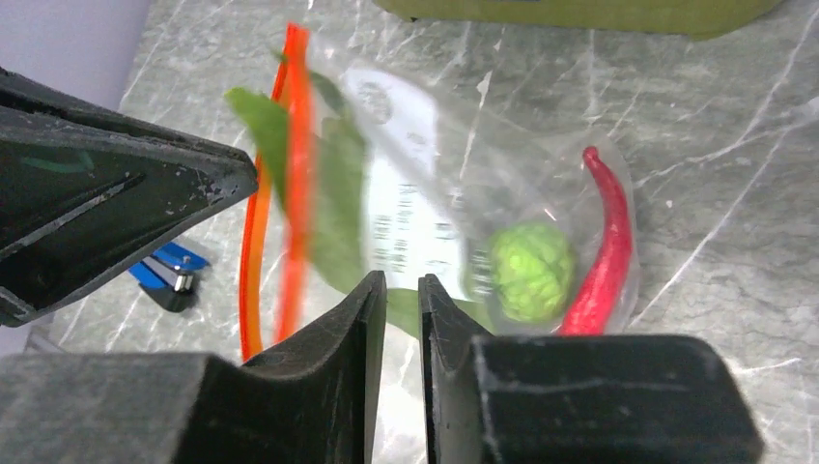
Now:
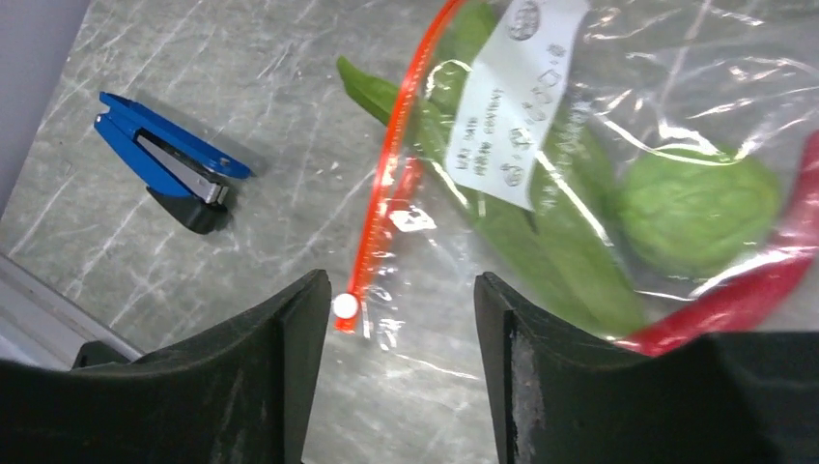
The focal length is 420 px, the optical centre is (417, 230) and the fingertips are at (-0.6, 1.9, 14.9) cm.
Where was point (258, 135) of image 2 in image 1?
[210, 236]
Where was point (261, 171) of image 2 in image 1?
[214, 261]
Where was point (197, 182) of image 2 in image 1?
[170, 275]
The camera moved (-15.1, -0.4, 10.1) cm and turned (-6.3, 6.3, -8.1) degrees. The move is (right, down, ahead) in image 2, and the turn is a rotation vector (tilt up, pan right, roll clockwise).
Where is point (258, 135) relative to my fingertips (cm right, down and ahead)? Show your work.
In image 1: (210, 236)
Lens distortion: small
With the camera's turn undone = (210, 236) rotated by (6.3, -6.3, 8.1) degrees = (152, 154)
Shift in x = 152 − 258 = -106 px
Pixels from centre = 152 − 417 = -265 px
Depth = (focal length × move right − pixels from centre × move ahead) ÷ shift = (420 × (-15.1) − (-265) × 10.1) ÷ (-106) = (-6342 − (-2676.5)) ÷ (-106) = -3665.5 ÷ (-106) = 34.6 cm
Right of the camera = (x − centre x) × depth ÷ focal length = (258 − 417) × 34.6 ÷ 420 = -13.1 cm
Down from the camera = (y − centre y) × depth ÷ focal length = (135 − 230) × 34.6 ÷ 420 = -7.8 cm
Offset = (right, down, depth) − fingertips = (-13.1, -7.8, 34.6) − (-0.6, 1.9, 14.9) = (-12.5, -9.7, 19.7) cm
Between the fingers? no
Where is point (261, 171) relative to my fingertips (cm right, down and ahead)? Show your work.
In image 1: (214, 261)
Lens distortion: small
With the camera's turn undone = (214, 261) rotated by (6.3, -6.3, 8.1) degrees = (154, 181)
Shift in x = 154 − 261 = -107 px
Pixels from centre = 154 − 417 = -263 px
Depth = (focal length × move right − pixels from centre × move ahead) ÷ shift = (420 × (-15.1) − (-263) × 10.1) ÷ (-107) = (-6342 − (-2656.3)) ÷ (-107) = -3685.7 ÷ (-107) = 34.4 cm
Right of the camera = (x − centre x) × depth ÷ focal length = (261 − 417) × 34.4 ÷ 420 = -12.8 cm
Down from the camera = (y − centre y) × depth ÷ focal length = (171 − 230) × 34.4 ÷ 420 = -4.8 cm
Offset = (right, down, depth) − fingertips = (-12.8, -4.8, 34.4) − (-0.6, 1.9, 14.9) = (-12.2, -6.7, 19.5) cm
Between the fingers? no
